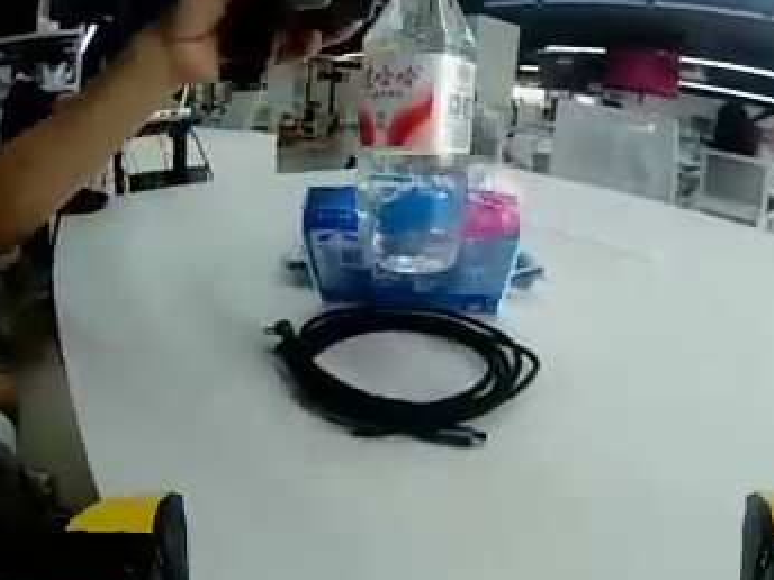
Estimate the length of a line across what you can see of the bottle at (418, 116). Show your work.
True size ≈ 5.8 cm
Endpoints: (358, 116), (471, 116)
Apparent size = 471 - 358 = 113 px
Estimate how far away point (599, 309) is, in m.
0.391
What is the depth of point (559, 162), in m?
1.676
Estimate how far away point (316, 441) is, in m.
0.207
